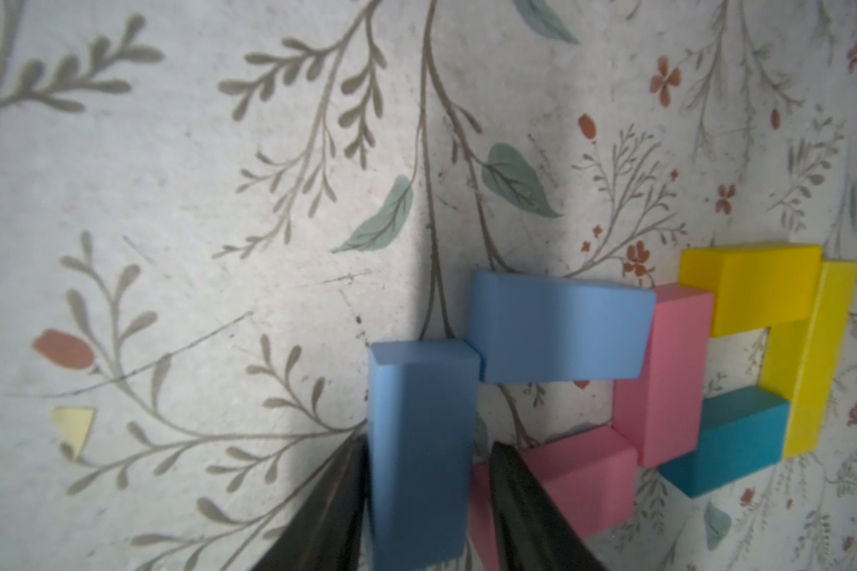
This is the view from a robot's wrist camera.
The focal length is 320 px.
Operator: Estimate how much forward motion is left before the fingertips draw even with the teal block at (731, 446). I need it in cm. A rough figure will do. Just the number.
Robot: 3
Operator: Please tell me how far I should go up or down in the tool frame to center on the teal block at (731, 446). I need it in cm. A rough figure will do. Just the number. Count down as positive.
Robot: 3
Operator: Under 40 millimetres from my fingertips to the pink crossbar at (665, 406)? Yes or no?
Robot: no
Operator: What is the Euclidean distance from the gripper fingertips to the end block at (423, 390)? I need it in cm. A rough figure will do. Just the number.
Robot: 3
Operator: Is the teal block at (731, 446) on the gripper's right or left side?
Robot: right
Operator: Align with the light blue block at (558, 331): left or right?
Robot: right
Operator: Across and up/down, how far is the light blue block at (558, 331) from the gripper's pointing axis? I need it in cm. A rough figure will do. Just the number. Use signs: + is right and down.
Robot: [4, -3]
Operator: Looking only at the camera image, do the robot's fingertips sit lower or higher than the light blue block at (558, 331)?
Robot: lower
